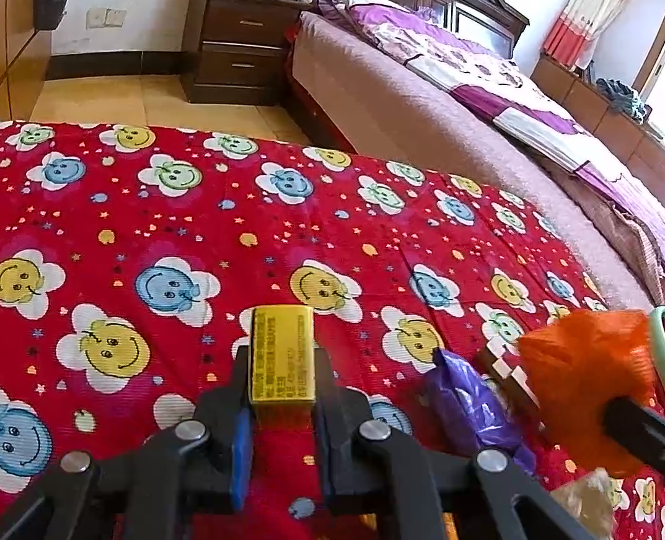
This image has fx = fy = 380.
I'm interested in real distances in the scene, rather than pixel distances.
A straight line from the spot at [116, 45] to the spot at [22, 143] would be 164 cm long.
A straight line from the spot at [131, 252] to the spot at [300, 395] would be 12 cm long.
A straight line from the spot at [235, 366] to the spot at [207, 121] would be 144 cm long.
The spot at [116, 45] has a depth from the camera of 130 cm.
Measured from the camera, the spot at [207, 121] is 133 cm away.
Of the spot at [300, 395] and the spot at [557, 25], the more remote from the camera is the spot at [557, 25].
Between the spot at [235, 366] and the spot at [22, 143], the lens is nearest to the spot at [235, 366].
